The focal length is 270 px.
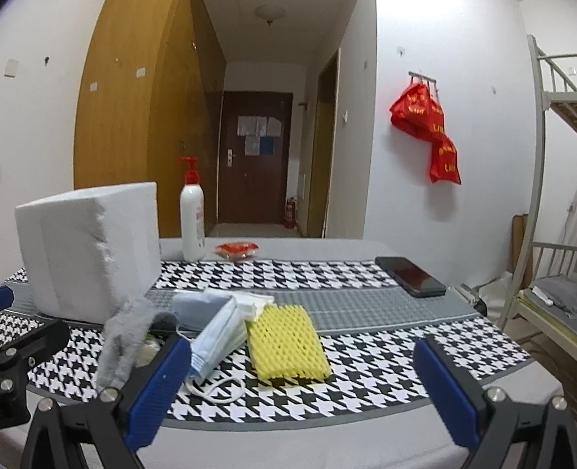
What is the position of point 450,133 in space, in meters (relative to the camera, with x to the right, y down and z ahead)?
(0.982, -0.653, 1.351)

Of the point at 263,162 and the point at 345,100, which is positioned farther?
the point at 263,162

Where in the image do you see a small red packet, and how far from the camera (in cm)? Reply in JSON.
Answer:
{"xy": [236, 250], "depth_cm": 50.8}

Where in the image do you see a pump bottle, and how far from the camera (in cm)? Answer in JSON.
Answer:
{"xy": [192, 222], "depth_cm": 47.2}

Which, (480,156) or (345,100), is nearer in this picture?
(480,156)

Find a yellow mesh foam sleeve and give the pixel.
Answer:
[286,343]

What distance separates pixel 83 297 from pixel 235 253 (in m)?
0.298

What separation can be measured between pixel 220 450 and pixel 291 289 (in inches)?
11.00

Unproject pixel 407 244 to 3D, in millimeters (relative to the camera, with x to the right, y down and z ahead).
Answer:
(723, 49, 1507)

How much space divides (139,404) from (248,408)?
152 mm

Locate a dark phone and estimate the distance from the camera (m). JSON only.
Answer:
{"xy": [410, 276], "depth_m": 0.438}

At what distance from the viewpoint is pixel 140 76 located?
1.200 meters

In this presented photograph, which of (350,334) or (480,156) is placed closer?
(350,334)

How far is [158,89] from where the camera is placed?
1329 mm

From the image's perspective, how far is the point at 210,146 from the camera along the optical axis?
312.4 cm

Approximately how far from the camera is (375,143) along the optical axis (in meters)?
1.343

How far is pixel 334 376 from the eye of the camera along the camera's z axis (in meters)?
0.224

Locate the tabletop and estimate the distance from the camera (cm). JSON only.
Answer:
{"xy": [301, 452], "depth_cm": 14.2}

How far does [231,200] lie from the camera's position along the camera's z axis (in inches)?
154.59

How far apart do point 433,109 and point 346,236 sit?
99.4cm

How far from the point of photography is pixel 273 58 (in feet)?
10.884

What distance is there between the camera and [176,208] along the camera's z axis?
1983 mm
